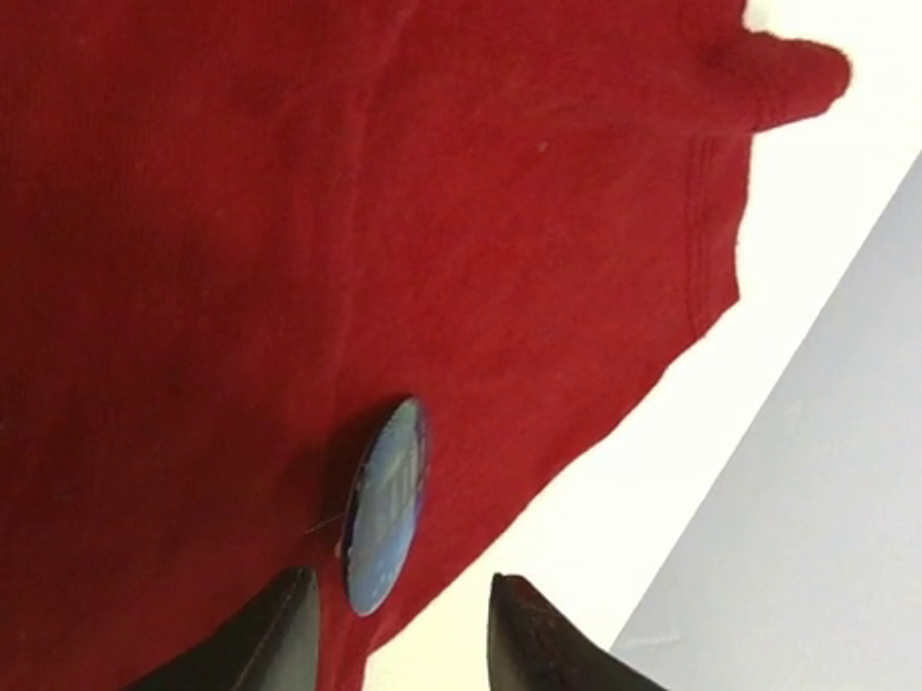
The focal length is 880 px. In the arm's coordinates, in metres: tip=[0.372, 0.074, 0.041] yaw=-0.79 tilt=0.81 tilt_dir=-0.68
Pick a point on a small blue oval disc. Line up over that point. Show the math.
Small blue oval disc: pixel (383, 509)
Going straight down, the gripper lands at: (336, 526)
Error right in the image ≈ 0.012 m
Error up in the image ≈ -0.005 m
Image right, in the arm's axes = (cos(yaw), sin(yaw)) = (cos(-0.79), sin(-0.79)) = (0.704, -0.710)
Image up, in the arm's axes = (-sin(yaw), cos(yaw)) = (0.710, 0.704)
Move = error right · image right + error up · image up = 0.012 · (0.704, -0.710) + (-0.005) · (0.710, 0.704) = (0.005, -0.012) m
Target = tip + move = (0.372, 0.074) + (0.005, -0.012) = (0.377, 0.062) m
Distance to move = √(0.005² + (-0.012)²) = 0.013 m
Lined up before the move (within 0.02 m)? 0.013 < 0.02, so yes
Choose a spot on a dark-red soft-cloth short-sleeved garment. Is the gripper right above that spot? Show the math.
Dark-red soft-cloth short-sleeved garment: pixel (39, 246)
Going straight down, the gripper lands at: (336, 526)
Error right in the image ≈ -0.030 m
Error up in the image ≈ 0.065 m
Image right, in the arm's axes = (cos(yaw), sin(yaw)) = (cos(-0.79), sin(-0.79)) = (0.704, -0.710)
Image up, in the arm's axes = (-sin(yaw), cos(yaw)) = (0.710, 0.704)
Move = error right · image right + error up · image up = -0.030 · (0.704, -0.710) + 0.065 · (0.710, 0.704) = (0.025, 0.067) m
Target = tip + move = (0.372, 0.074) + (0.025, 0.067) = (0.397, 0.141) m
Distance to move = √(0.025² + 0.067²) = 0.072 m
Lined up (within 0.02 m)? 0.072 ≥ 0.02, so no
